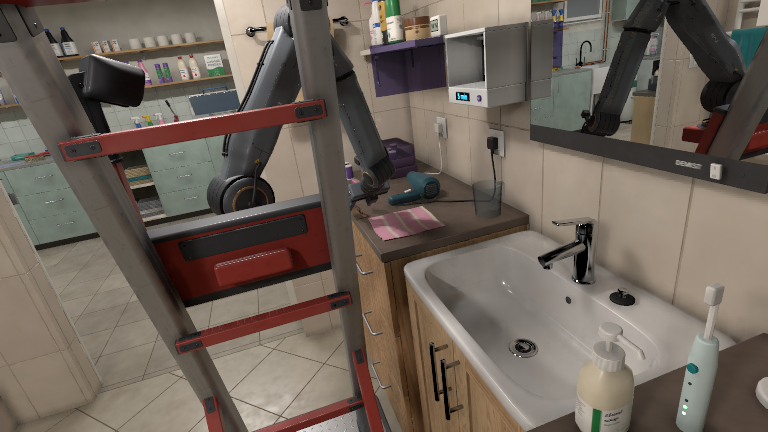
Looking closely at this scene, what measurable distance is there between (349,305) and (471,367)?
1.028ft

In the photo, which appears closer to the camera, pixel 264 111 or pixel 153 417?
pixel 264 111

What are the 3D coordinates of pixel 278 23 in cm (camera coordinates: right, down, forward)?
(-23.8, -43.3, 89.7)

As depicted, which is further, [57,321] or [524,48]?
[57,321]

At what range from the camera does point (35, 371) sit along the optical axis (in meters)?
1.831

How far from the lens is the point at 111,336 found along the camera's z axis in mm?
2475

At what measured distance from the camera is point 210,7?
4349 millimetres

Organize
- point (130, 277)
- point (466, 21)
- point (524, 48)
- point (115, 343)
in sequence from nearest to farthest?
point (130, 277)
point (524, 48)
point (466, 21)
point (115, 343)

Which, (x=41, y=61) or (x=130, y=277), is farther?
(x=130, y=277)

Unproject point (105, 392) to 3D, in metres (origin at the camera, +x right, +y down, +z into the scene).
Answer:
(-1.409, 0.893, 2.016)

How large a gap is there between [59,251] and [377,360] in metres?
3.977

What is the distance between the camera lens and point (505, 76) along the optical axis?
1.063 meters

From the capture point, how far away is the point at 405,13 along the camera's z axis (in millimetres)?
1767

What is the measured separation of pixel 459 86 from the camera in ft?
4.020

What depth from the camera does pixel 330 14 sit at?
1.732 metres

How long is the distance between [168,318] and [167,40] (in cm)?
436.9

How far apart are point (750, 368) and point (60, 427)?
2.504 m

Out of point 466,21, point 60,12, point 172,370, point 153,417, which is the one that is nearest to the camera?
point 466,21

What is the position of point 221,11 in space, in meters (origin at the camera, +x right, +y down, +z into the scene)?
(-0.719, -0.904, 1.762)

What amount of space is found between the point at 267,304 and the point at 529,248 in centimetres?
193.7

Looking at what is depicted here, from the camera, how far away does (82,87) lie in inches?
25.89

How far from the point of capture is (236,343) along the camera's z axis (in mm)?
2248

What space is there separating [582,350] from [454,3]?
1.146 m
